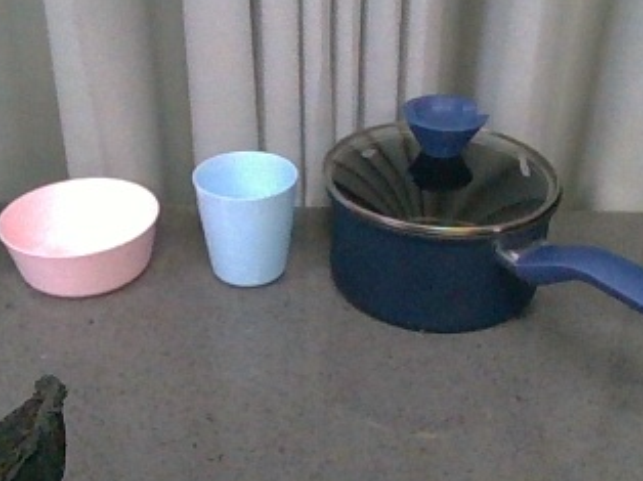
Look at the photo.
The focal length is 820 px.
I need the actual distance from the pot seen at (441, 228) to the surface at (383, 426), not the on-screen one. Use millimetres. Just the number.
130
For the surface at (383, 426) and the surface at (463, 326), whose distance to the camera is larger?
surface at (463, 326)
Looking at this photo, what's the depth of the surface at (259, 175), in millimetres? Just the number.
636
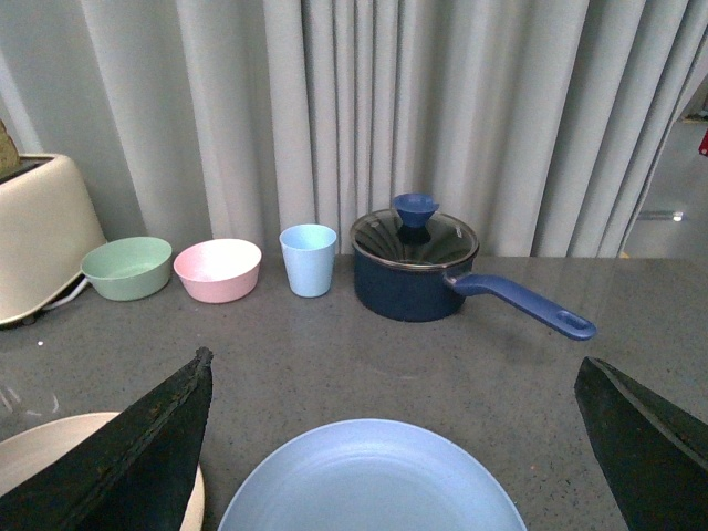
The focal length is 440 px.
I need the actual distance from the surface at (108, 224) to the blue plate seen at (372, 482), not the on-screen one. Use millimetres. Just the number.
613
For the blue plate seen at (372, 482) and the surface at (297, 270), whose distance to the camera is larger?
surface at (297, 270)
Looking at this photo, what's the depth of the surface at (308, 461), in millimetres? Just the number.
371
